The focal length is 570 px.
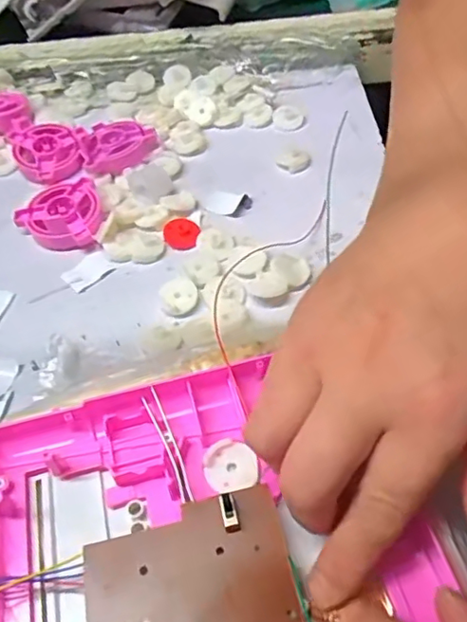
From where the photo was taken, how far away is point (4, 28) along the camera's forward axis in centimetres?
52.8

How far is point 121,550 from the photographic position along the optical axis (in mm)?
213

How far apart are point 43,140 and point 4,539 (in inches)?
11.32

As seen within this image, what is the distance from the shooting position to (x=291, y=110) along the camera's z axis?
16.94 inches

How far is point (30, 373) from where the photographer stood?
314 millimetres

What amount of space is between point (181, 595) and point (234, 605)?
1.9cm

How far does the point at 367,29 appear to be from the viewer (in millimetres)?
479

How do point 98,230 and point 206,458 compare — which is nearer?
point 206,458

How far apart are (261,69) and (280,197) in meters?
0.149

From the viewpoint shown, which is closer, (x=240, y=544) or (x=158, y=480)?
(x=240, y=544)

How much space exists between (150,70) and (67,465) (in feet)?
1.163

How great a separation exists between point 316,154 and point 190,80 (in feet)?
0.446

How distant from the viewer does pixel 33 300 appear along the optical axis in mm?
347

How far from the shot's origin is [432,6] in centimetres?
26.5

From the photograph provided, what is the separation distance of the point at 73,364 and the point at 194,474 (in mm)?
100

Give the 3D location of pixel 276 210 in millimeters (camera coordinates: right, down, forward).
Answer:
(29, -67, 377)

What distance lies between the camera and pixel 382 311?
190 millimetres

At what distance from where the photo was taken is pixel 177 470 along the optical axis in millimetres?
240

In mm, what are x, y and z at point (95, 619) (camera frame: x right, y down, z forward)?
(-48, 107, 202)

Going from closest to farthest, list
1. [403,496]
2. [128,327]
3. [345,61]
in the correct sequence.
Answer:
[403,496]
[128,327]
[345,61]

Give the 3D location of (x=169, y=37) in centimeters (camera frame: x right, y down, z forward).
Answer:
(-5.6, -23.8, 49.5)

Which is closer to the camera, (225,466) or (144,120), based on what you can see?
(225,466)

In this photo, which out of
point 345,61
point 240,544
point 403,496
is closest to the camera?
point 403,496
